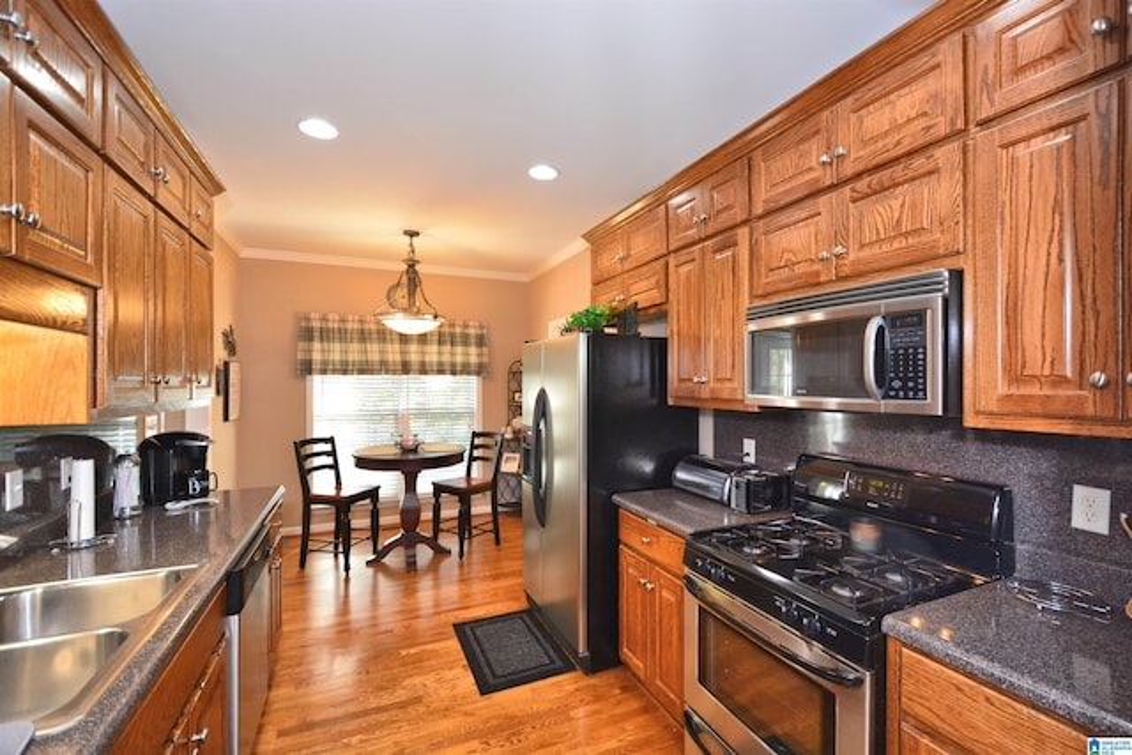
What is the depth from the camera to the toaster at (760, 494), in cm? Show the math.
Edge pixels: (729, 491), (791, 491)
Physical size parallel to the image plane ~ 27.4 cm
Apparent size = 791 - 729 = 62 px
Focal length ~ 520 px
Depth = focal length * physical size / apparent size = 520 * 27.4 / 62 = 229.8 cm
